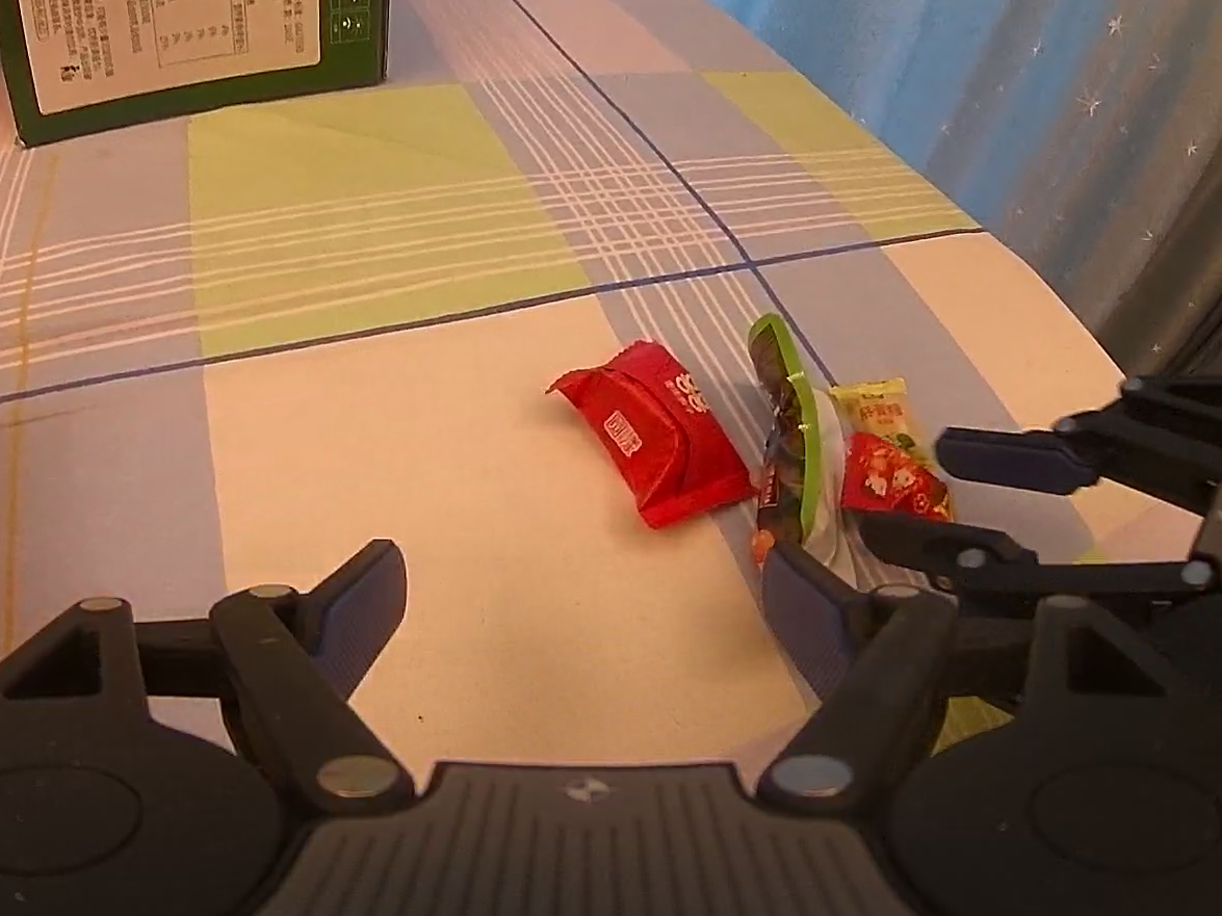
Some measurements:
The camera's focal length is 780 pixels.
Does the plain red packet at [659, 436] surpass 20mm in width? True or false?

true

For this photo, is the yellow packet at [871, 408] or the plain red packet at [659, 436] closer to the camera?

The plain red packet, I think.

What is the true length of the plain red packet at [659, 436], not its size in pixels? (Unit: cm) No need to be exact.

About 6cm, I think.

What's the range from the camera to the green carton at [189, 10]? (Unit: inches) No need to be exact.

I'd say 12in.

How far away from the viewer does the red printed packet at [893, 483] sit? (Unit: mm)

Depth: 234mm.

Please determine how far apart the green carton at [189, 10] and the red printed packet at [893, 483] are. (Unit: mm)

Roughly 362mm in a straight line.

